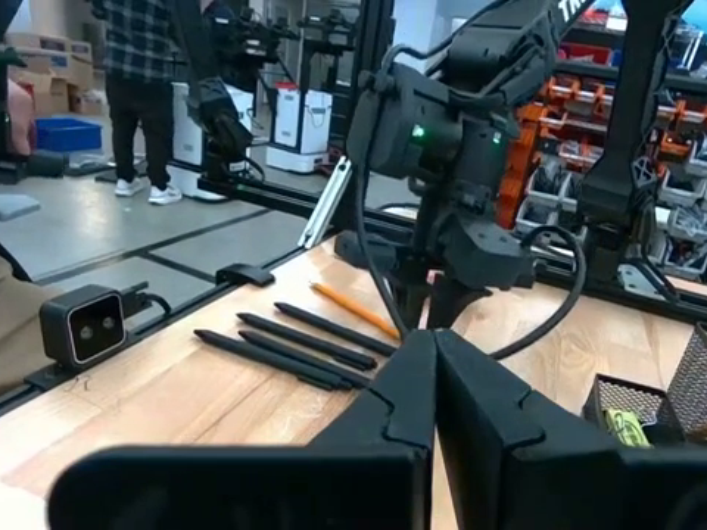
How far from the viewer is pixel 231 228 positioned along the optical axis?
3139mm

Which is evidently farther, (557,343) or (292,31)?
(292,31)

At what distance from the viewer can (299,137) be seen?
3.586 m

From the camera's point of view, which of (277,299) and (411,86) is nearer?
(411,86)

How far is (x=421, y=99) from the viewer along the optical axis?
1.069 feet

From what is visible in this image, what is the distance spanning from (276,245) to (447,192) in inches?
104.51

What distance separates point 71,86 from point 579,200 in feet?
16.793

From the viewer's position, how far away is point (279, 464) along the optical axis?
0.116 ft

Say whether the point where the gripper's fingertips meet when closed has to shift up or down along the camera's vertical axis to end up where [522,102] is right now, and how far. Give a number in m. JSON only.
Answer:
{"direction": "up", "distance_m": 0.141}

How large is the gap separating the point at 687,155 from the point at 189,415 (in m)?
2.055

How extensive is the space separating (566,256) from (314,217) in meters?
0.357

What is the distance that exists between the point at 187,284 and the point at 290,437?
2176 millimetres

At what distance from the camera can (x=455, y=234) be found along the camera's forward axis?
354mm

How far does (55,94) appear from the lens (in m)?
4.474

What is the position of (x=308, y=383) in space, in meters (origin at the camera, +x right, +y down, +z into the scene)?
(-0.034, 0.091, 0.369)

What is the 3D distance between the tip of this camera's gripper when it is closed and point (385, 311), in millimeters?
383

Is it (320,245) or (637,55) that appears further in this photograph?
(320,245)

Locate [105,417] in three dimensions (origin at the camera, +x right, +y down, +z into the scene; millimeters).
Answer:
(-158, 97, 314)

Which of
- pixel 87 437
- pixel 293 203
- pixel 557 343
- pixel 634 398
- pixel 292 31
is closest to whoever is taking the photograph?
pixel 87 437

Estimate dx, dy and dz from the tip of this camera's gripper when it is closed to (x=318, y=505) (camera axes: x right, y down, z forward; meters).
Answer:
(-0.020, -0.001, -0.072)

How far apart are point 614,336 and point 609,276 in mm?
116

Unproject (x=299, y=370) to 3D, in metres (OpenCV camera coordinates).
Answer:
(-0.041, 0.082, 0.375)

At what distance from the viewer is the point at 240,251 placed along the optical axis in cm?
282.2

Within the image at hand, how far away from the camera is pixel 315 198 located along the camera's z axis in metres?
0.758

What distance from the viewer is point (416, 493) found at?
36mm

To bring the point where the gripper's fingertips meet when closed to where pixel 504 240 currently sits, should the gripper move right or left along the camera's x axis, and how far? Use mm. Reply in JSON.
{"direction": "right", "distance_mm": 98}

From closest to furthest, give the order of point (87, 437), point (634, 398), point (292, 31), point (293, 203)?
point (87, 437), point (634, 398), point (293, 203), point (292, 31)
